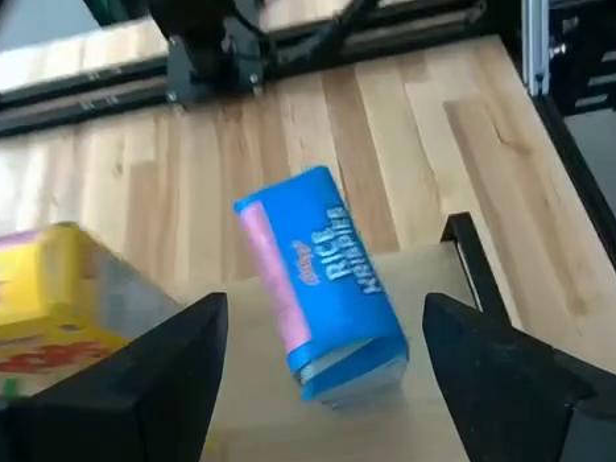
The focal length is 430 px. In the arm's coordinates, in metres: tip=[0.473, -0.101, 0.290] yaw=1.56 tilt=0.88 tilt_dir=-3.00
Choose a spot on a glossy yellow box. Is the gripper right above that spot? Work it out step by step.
Glossy yellow box: at (21, 304)
Going straight down, the gripper lands at: (341, 342)
Offset right in the image: about -0.113 m
Offset up in the image: about 0.018 m
Image right, in the arm's axes = (cos(yaw), sin(yaw)) = (cos(1.56), sin(1.56)) = (0.011, 1.000)
Image up, in the arm's axes = (-sin(yaw), cos(yaw)) = (-1.000, 0.011)
Move = offset right * image right + offset up * image up = -0.113 * (0.011, 1.000) + 0.018 * (-1.000, 0.011) = (-0.019, -0.113) m
Goal = tip + move = (0.473, -0.101) + (-0.019, -0.113) = (0.454, -0.214) m
Length of the move = sqrt((-0.019)^2 + (-0.113)^2) = 0.115 m
Lined up (within 0.02 m)? 0.115 >= 0.02, so no
